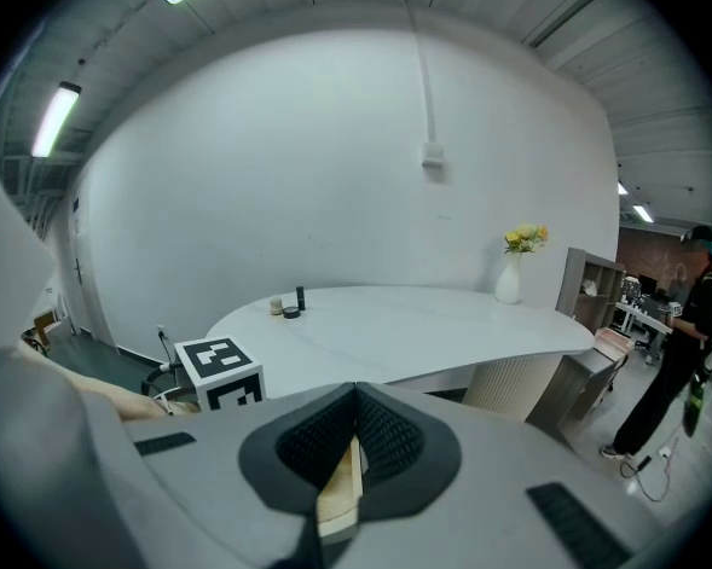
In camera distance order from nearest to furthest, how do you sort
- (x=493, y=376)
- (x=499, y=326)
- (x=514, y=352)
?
1. (x=514, y=352)
2. (x=499, y=326)
3. (x=493, y=376)

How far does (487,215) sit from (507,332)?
61.1 centimetres

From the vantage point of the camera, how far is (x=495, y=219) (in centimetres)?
72.9

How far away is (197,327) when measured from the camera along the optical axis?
35.23 inches

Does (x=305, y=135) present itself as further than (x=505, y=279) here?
Yes

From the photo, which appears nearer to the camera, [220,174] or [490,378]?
[490,378]

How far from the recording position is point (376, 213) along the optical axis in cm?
74.0

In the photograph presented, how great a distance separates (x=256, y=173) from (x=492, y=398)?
4.328 feet

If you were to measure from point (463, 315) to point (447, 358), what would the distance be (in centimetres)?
24.2

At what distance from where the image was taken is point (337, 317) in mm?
496

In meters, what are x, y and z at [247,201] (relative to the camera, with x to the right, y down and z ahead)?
(-0.494, -0.386, 0.725)

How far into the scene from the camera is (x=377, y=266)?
31.35 inches

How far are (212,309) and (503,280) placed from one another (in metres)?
1.413

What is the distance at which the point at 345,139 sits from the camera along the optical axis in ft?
2.173

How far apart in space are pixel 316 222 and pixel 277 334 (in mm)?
520

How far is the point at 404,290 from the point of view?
75.1cm

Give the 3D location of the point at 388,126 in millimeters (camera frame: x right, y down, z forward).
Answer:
(139, -682, 643)

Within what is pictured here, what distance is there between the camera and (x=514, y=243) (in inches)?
20.77

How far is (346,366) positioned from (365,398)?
0.225 metres

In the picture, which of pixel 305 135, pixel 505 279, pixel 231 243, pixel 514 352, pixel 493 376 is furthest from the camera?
pixel 231 243

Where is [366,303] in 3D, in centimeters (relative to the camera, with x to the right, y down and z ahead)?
(3.6, 6.4, 59.5)

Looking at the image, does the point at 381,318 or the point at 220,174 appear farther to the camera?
the point at 220,174

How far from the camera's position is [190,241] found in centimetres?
76.5
